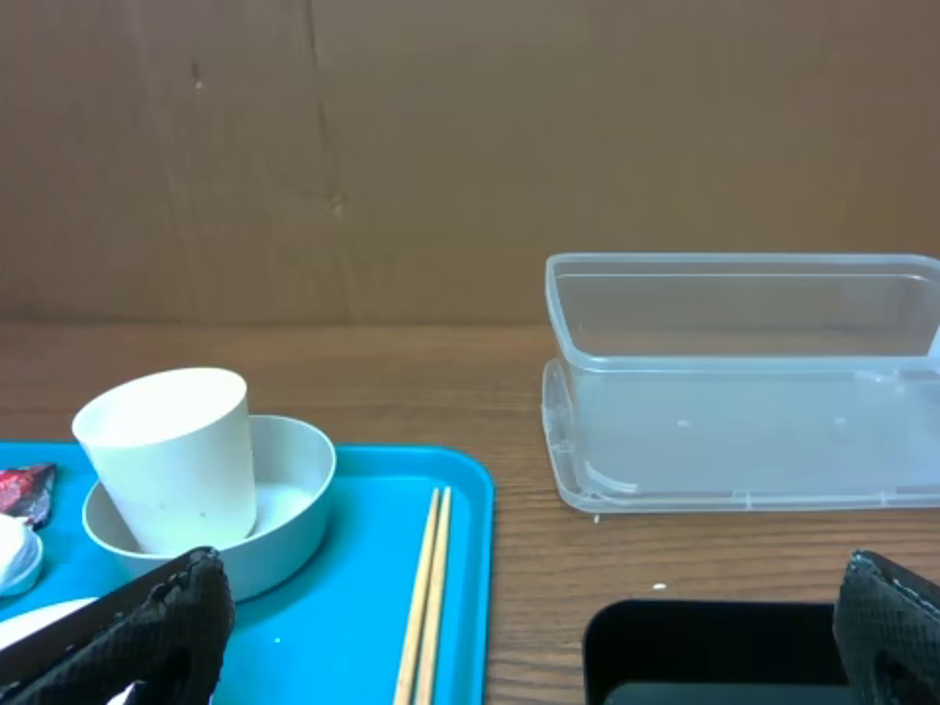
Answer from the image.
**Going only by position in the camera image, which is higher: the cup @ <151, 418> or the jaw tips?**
The cup @ <151, 418>

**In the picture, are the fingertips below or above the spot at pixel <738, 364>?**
Below

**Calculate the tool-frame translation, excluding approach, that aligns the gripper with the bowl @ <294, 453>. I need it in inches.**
left by 5.6, down by 5.6

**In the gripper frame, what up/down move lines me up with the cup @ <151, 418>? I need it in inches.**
down by 3.8

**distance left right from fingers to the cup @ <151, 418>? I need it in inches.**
left by 7.8

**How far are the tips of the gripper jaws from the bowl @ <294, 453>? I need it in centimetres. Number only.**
31.9

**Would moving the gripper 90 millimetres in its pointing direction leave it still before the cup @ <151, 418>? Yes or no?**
Yes

